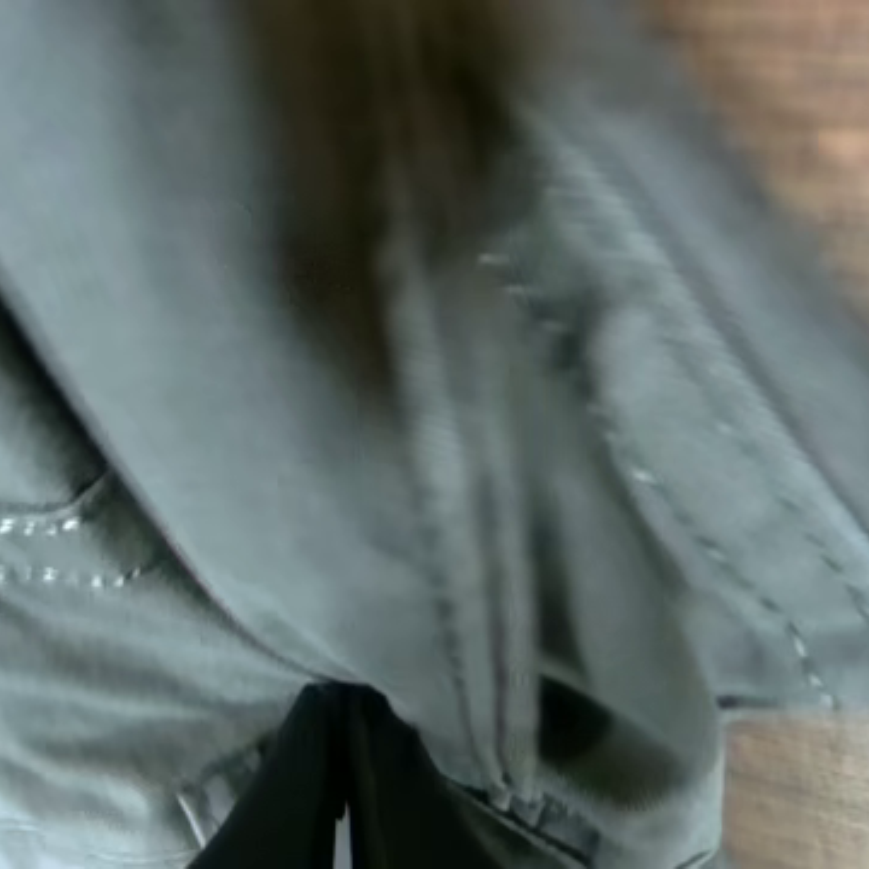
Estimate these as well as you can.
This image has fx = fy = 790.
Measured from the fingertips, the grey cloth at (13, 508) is 5.2 centimetres away.
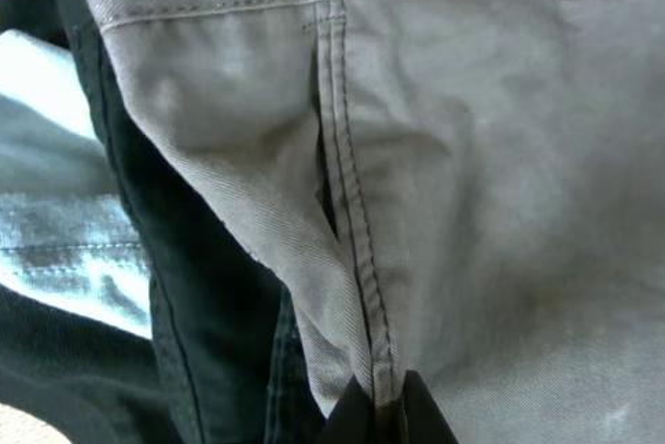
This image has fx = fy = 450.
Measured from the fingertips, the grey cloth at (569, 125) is 8.5 centimetres away.
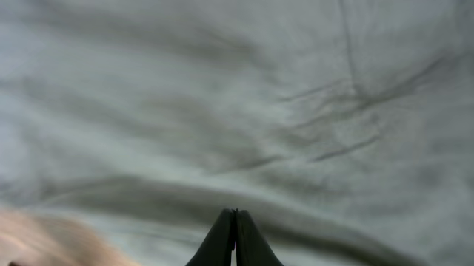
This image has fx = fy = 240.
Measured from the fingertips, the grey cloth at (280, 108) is 6.0 centimetres away.
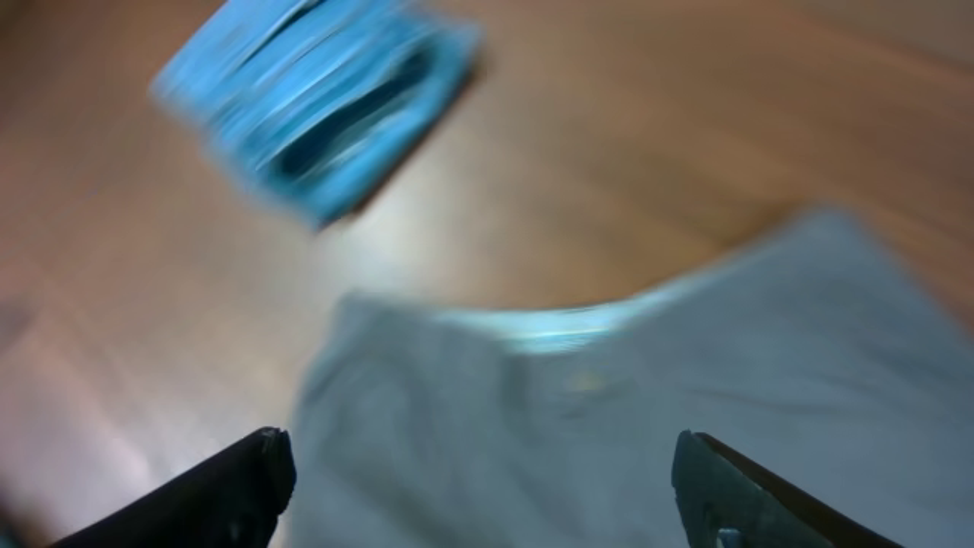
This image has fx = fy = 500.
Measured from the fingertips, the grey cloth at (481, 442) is 28.1 centimetres away.
